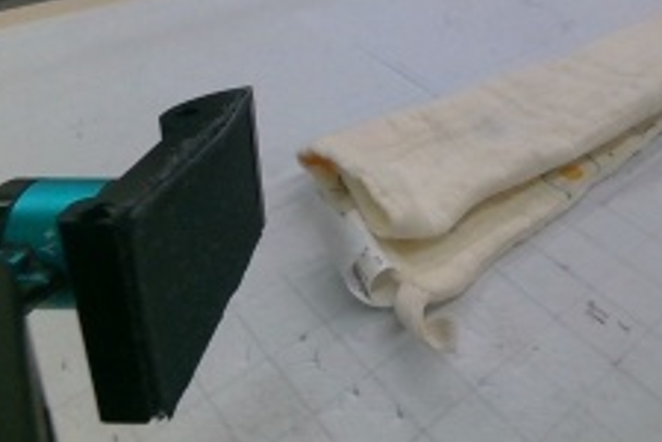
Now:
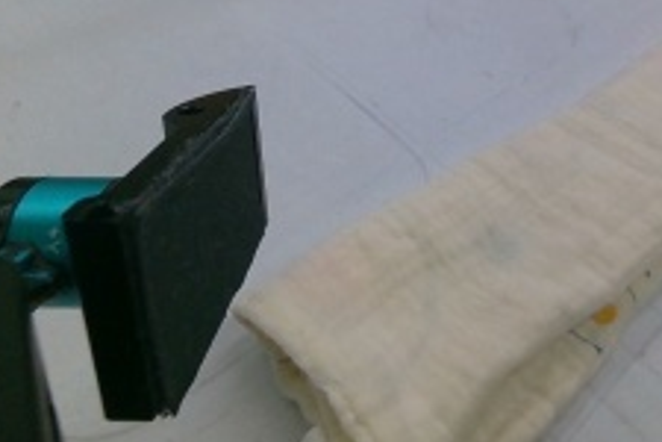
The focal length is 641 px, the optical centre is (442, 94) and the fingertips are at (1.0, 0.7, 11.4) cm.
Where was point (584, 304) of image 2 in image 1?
[552, 154]
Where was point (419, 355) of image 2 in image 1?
[428, 183]
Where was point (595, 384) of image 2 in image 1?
[566, 218]
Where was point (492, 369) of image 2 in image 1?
[480, 181]
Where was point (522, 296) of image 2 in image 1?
[505, 149]
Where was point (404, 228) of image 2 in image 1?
[421, 115]
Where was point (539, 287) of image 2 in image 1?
[519, 145]
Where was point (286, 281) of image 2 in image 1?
[337, 136]
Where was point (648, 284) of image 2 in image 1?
[611, 161]
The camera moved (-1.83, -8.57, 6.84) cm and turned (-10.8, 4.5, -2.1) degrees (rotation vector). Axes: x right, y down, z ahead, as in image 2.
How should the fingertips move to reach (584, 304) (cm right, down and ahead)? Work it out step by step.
Match in image 1: (552, 154)
Lens distortion: small
Corrected for the turn = (552, 154) rotated by (10.8, -4.5, 2.1) degrees = (501, 36)
Disparity in y = 36 - 304 = -268 px
Pixels from centre = 36 - 94 = -58 px
Depth = (focal length · move down - pixels from centre · move ahead) / disparity = (641 · (-8.57) - (-58) · 6.84) / (-268) = (-5493.37 - (-396.72)) / (-268) = -5096.65 / (-268) = 19.0 cm
Right of the camera = (x - centre x) · depth / focal length = (584 - 442) · 19.0 / 641 = 4.2 cm
Down from the camera = (y - centre y) · depth / focal length = (304 - 94) · 19.0 / 641 = 6.2 cm
From the fingertips = (right, down, depth) - fingertips = (4.2, 6.2, 19.0) - (1.0, 0.7, 11.4) = (3.2, 5.5, 7.6) cm
Between the fingers? no
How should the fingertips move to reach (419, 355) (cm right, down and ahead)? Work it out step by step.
Match in image 1: (428, 183)
Lens distortion: small
Corrected for the turn = (428, 183) rotated by (10.8, -4.5, 2.1) degrees = (377, 60)
Disparity in y = 60 - 355 = -295 px
Pixels from centre = 60 - 94 = -34 px
Depth = (focal length · move down - pixels from centre · move ahead) / disparity = (641 · (-8.57) - (-34) · 6.84) / (-295) = (-5493.37 - (-232.56)) / (-295) = -5260.81 / (-295) = 17.8 cm
Right of the camera = (x - centre x) · depth / focal length = (419 - 442) · 17.8 / 641 = -0.6 cm
Down from the camera = (y - centre y) · depth / focal length = (355 - 94) · 17.8 / 641 = 7.2 cm
From the fingertips = (right, down, depth) - fingertips = (-0.6, 7.2, 17.8) - (1.0, 0.7, 11.4) = (-1.6, 6.5, 6.4) cm
Between the fingers? no
